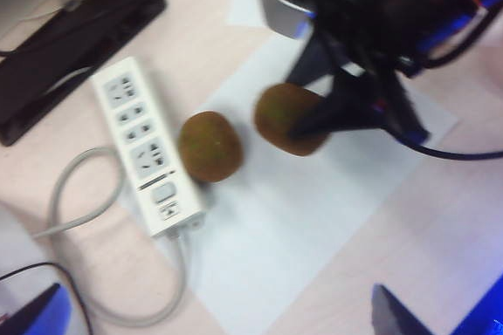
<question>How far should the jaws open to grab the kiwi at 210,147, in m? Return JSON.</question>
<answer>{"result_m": 0.06}</answer>
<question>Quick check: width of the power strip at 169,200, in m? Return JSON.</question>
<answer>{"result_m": 0.06}</answer>
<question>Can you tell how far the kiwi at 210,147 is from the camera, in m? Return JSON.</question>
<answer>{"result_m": 0.37}</answer>
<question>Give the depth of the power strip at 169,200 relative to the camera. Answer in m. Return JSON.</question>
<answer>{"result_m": 0.38}</answer>
